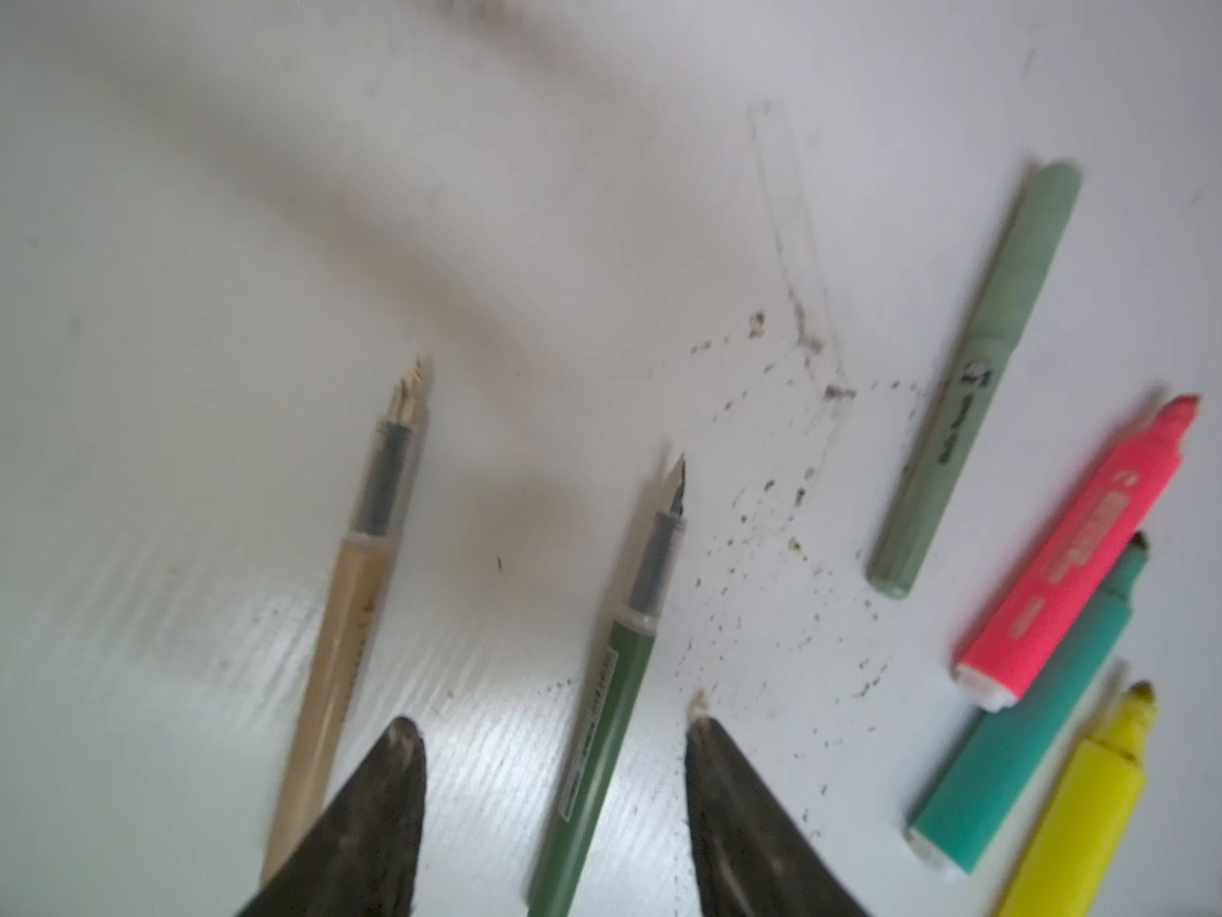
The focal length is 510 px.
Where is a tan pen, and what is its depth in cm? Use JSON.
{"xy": [341, 635], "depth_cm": 12.3}
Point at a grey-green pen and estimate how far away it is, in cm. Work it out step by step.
Position in the image: (975, 380)
Opposite edges: (884, 594), (1061, 161)
Apparent span = sqrt((1061 - 884)**2 + (594 - 161)**2) = 468 px
Physical span ~ 13.6 cm
Depth = focal length * physical span / apparent span = 510 * 13.6 / 468 = 14.8 cm
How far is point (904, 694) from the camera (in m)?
0.158
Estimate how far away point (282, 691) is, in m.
0.127
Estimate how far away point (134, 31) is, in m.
0.121
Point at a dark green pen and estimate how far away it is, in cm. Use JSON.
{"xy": [618, 675], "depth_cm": 13.9}
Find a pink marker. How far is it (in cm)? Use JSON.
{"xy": [1071, 547], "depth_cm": 15.8}
